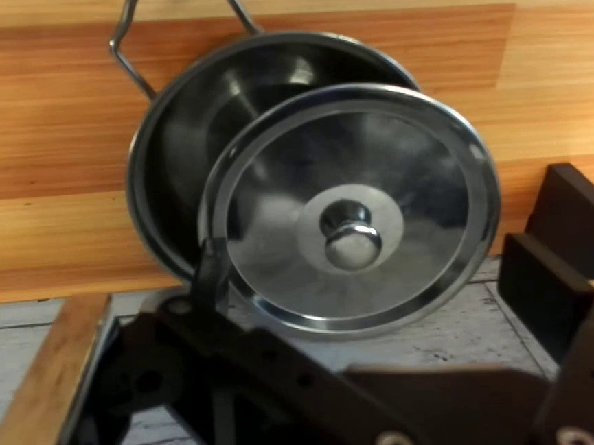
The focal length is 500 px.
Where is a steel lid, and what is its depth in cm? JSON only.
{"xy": [281, 171], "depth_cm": 14.9}
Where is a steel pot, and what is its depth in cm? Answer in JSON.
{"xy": [184, 136], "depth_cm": 16.1}
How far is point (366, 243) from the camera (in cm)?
15.6
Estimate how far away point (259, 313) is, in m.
0.17
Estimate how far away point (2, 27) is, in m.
0.15
